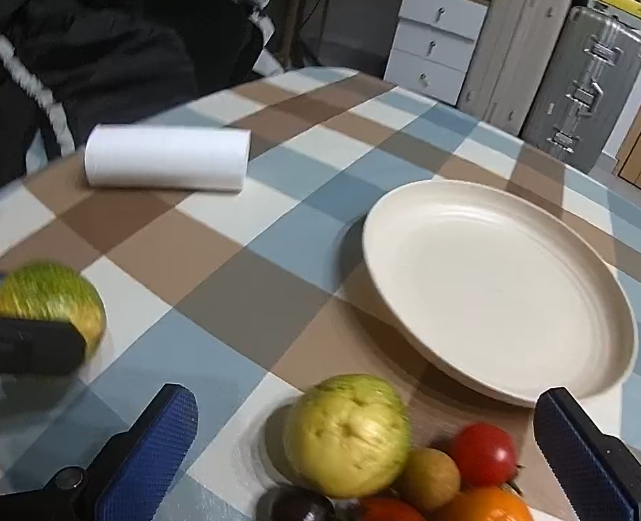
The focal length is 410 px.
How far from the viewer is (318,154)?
356mm

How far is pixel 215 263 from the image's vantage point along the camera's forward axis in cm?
24.0

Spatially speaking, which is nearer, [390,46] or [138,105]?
[138,105]

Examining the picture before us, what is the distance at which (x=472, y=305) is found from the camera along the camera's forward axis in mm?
241

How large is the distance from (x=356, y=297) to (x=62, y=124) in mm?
527

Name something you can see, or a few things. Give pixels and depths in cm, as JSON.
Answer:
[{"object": "dark plum-like fruit", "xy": [302, 516], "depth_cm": 12.6}, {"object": "chair", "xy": [77, 42], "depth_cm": 45.9}, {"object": "empty cream plate", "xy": [494, 284], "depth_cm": 25.8}, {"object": "smooth yellow-green fruit", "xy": [346, 435], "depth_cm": 12.8}]

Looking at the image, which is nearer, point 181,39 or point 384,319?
point 384,319

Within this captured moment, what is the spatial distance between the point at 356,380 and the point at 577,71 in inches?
64.21

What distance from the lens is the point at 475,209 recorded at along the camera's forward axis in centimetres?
30.4

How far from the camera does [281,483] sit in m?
0.152

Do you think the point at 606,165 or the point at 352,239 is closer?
the point at 352,239

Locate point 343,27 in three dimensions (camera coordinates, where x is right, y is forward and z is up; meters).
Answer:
(0.095, 2.055, 1.303)

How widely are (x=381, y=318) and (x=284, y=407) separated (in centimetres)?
7.8

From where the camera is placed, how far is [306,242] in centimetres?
26.6

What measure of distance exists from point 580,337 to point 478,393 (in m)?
0.097

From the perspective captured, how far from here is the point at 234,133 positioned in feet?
0.909

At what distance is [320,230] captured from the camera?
0.910 ft

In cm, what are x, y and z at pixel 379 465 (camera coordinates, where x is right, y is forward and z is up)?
(1.9, 12.7, -6.9)
